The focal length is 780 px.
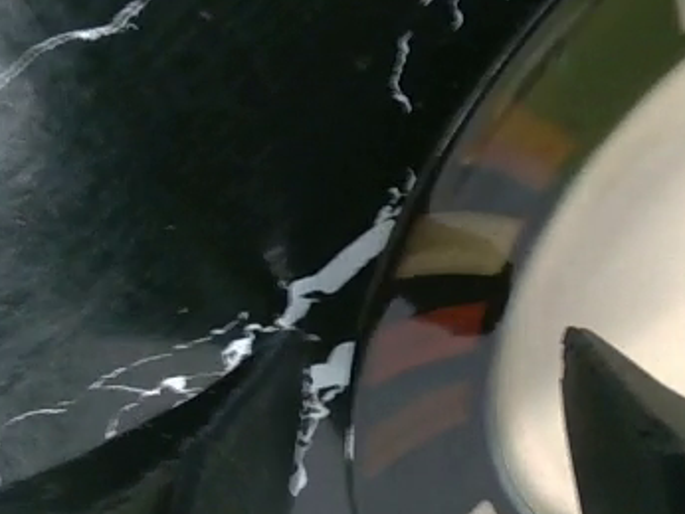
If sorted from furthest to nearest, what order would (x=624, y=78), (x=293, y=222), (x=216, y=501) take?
(x=293, y=222) > (x=624, y=78) > (x=216, y=501)

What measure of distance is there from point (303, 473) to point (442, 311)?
62mm

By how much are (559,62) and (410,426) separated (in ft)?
0.229

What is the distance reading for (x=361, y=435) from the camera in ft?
0.443

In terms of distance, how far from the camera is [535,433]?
16.7cm

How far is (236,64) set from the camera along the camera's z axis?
4.88 inches

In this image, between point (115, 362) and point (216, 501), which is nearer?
point (216, 501)

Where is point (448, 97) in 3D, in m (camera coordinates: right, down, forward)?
(0.019, -0.028, 0.135)

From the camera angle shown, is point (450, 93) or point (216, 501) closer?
point (216, 501)

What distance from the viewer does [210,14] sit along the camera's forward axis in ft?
0.391

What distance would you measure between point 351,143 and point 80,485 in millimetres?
75

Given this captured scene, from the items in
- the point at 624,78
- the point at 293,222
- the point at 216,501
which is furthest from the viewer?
the point at 293,222

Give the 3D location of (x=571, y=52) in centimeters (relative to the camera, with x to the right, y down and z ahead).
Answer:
(3.4, -3.0, 11.0)

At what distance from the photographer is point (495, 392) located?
0.504 feet

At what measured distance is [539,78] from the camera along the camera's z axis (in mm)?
110

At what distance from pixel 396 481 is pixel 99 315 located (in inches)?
2.42

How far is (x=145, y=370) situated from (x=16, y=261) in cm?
3.1

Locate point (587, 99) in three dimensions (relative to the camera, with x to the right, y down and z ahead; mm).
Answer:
(39, -25, 119)

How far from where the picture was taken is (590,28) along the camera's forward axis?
10.8 centimetres

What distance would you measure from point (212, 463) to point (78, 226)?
5.4 cm

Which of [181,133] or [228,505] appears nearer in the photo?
[228,505]

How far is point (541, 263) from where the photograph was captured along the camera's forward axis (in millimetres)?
141

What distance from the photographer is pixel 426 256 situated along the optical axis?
0.400 ft
